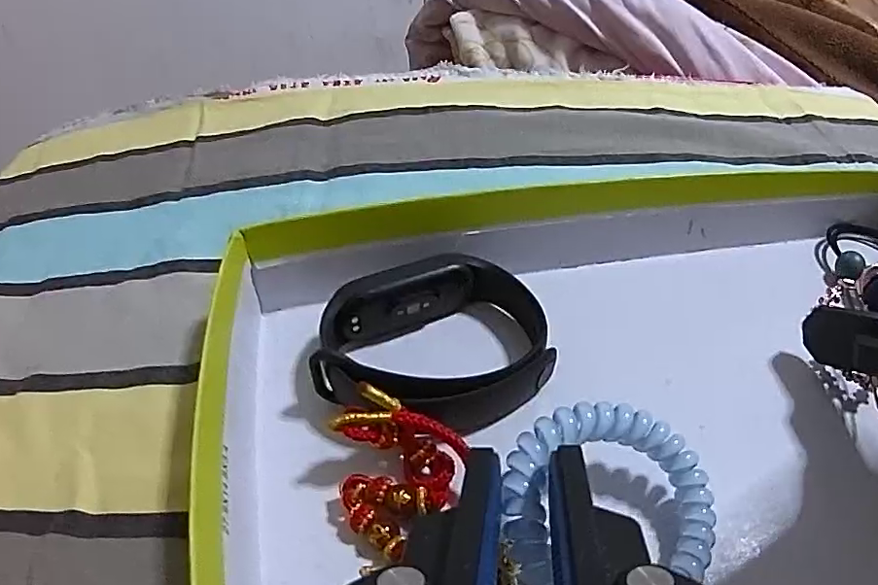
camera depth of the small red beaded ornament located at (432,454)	0.139 m
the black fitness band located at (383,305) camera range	0.169 m
